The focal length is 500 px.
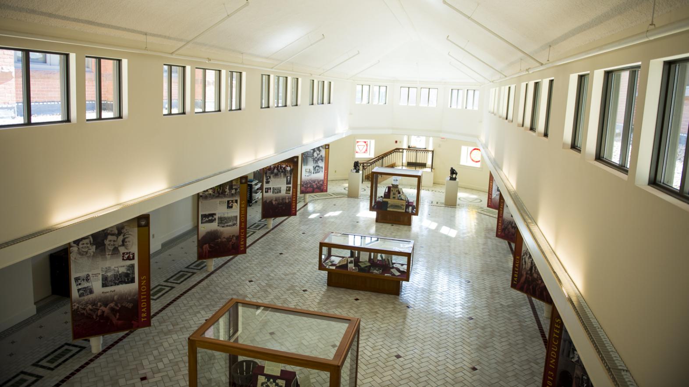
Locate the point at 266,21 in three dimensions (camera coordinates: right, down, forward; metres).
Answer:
(-1.87, -4.10, 12.02)

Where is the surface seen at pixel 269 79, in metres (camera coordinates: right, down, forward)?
(-2.51, -3.82, 16.84)

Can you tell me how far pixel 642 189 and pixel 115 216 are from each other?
8177 mm

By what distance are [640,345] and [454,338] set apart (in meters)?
7.89

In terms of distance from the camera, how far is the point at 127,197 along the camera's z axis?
9680 millimetres

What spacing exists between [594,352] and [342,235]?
10.9 meters

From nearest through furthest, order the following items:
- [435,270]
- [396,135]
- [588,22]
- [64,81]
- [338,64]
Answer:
[588,22], [64,81], [435,270], [338,64], [396,135]

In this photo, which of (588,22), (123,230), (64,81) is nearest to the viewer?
(588,22)

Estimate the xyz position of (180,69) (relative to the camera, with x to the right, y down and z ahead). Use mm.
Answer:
(-3831, -2900, 11758)

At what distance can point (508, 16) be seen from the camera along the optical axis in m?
8.57

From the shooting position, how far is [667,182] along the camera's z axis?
426cm

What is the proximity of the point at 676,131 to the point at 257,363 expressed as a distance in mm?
5863

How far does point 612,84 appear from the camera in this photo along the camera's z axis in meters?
6.15

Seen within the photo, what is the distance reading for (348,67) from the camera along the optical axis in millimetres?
24547

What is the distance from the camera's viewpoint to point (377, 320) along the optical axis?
40.8 feet

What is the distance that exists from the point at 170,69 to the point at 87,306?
5.31 m

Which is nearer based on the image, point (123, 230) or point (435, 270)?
point (123, 230)

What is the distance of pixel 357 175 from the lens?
26.0m

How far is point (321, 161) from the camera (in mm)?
23453

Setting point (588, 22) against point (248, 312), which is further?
point (248, 312)

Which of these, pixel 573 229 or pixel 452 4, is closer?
pixel 573 229

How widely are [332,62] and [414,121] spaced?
384 inches

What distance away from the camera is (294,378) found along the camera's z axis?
718 centimetres
